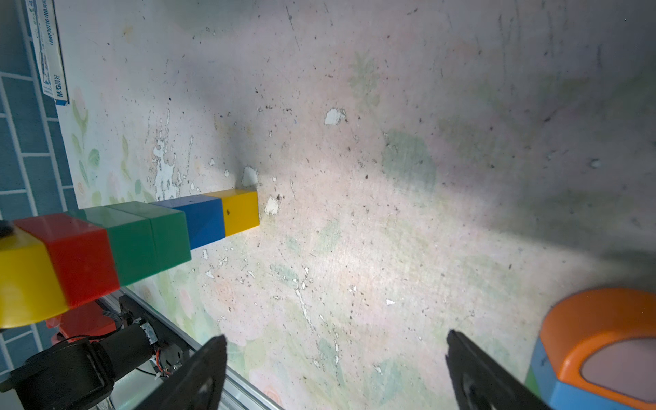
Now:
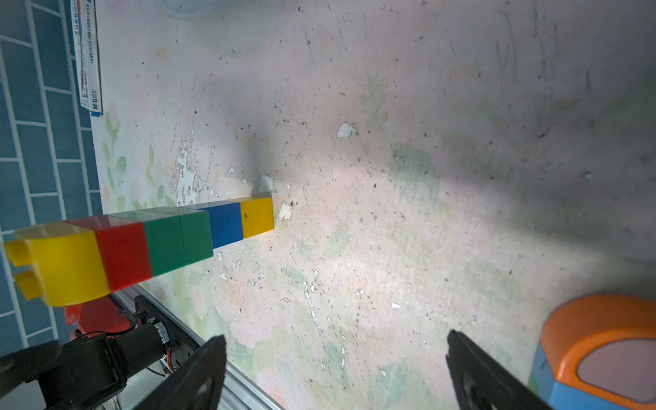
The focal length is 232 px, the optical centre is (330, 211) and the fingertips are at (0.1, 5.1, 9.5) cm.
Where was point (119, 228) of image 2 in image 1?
[77, 237]
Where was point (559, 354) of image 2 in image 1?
[562, 352]
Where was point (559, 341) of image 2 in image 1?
[561, 338]
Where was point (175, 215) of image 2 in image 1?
[146, 218]
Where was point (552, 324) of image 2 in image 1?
[553, 319]
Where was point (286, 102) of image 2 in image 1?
[268, 86]
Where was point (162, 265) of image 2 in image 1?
[131, 275]
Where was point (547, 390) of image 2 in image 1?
[548, 389]
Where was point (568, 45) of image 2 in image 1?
[578, 17]
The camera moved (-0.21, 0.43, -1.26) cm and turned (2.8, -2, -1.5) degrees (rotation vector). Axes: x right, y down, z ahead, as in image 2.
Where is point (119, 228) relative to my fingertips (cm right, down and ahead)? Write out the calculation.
Same point in image 1: (77, 237)
Lens distortion: small
With the camera's turn undone = (77, 237) rotated by (-2.8, 2, 1.5) degrees = (92, 241)
Parallax in x = 92 - 119 = -27 px
Pixels from centre = 92 - 330 = -238 px
Depth = (focal length * move right - pixels from centre * move ahead) / parallax = (232 * (-0.21) - (-238) * (-1.26)) / (-27) = (-48.72 - 299.88) / (-27) = -348.6 / (-27) = 12.9 cm
Right of the camera = (x - centre x) * depth / focal length = (119 - 330) * 12.9 / 232 = -11.7 cm
Down from the camera = (y - centre y) * depth / focal length = (228 - 211) * 12.9 / 232 = 0.9 cm
Offset = (right, down, depth) - fingertips = (-11.7, 0.9, 12.9) - (0.1, 5.1, 9.5) = (-11.8, -4.2, 3.4) cm
Between the fingers? no
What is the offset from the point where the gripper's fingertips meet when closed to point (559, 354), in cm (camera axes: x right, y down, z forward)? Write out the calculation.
Same point in image 1: (562, 352)
Lens distortion: small
With the camera's turn undone = (562, 352) rotated by (-2.8, 2, 1.5) degrees = (583, 380)
Parallax in y = 380 - 354 = 26 px
Pixels from centre = 380 - 211 = 169 px
Depth = (focal length * move down - pixels from centre * move ahead) / parallax = (232 * 0.43 - 169 * (-1.26)) / 26 = (99.76 - (-212.94)) / 26 = 312.7 / 26 = 12.0 cm
Right of the camera ~ 11.9 cm
Down from the camera ~ 6.9 cm
Offset = (right, down, depth) - fingertips = (11.9, 6.9, 12.0) - (0.1, 5.1, 9.5) = (11.8, 1.8, 2.5) cm
Between the fingers? no
